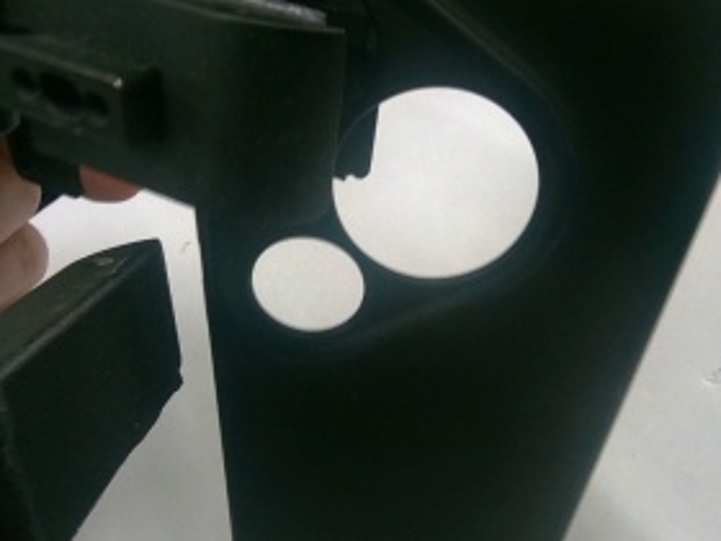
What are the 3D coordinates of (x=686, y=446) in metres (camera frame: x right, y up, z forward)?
(0.100, -0.054, 0.163)

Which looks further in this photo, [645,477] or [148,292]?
[645,477]

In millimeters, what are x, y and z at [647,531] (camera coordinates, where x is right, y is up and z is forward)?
(83, -76, 154)

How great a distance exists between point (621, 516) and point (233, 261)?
13.6 centimetres

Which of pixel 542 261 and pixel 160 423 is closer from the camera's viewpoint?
pixel 542 261

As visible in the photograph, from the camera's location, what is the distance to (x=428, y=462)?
0.393ft

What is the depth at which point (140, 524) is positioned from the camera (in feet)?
0.75

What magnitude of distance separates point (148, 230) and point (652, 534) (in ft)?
1.02

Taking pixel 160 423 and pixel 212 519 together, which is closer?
pixel 212 519

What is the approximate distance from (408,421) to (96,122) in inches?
3.37

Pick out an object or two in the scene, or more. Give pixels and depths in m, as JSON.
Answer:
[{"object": "case", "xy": [472, 385], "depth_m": 0.112}]

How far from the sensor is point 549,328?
10.6 cm

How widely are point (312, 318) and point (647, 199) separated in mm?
183

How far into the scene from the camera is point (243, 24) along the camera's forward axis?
0.145ft

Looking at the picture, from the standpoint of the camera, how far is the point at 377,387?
4.53 inches

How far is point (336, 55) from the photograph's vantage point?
0.04 metres

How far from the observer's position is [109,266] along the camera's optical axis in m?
0.10

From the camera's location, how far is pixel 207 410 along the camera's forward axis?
0.25m
